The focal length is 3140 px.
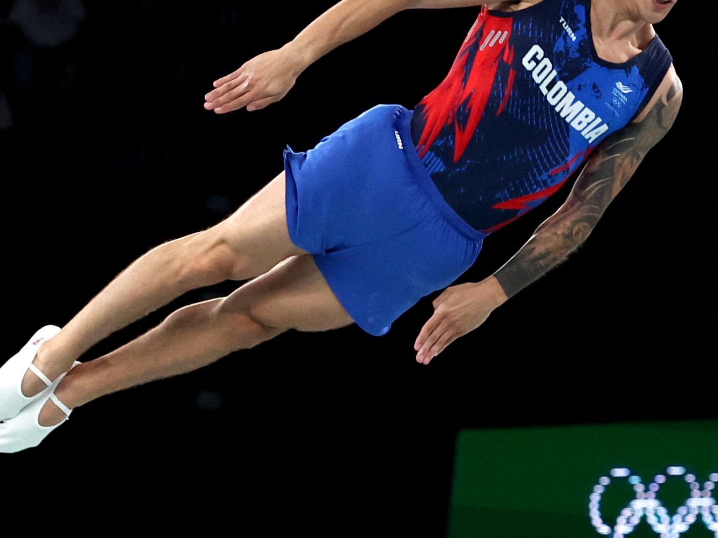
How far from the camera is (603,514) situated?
413 inches

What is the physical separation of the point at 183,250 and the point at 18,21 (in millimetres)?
2749

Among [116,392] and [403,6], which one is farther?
[116,392]

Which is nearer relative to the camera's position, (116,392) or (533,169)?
(533,169)

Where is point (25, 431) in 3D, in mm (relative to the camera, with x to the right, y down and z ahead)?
(-774, 377, 7293)

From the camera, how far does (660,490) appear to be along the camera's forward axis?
10541 millimetres

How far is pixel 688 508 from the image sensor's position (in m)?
10.6

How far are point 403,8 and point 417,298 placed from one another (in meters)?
0.99

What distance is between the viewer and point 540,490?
1034cm

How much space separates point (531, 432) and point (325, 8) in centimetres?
160

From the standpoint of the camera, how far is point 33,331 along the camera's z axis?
9.72 meters

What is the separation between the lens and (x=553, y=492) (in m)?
10.4

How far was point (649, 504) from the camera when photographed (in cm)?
1056

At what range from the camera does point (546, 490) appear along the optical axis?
10.4 m

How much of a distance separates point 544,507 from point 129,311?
11.9 ft

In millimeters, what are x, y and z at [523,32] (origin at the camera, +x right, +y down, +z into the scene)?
(371, -535, 7065)

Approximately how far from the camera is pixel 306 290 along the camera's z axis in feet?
24.2

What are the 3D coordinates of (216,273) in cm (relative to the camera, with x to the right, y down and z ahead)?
(-32, 1, 695)

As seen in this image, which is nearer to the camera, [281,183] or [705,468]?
[281,183]

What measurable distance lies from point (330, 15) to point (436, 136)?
1.82 ft

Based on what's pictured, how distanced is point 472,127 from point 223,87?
897mm
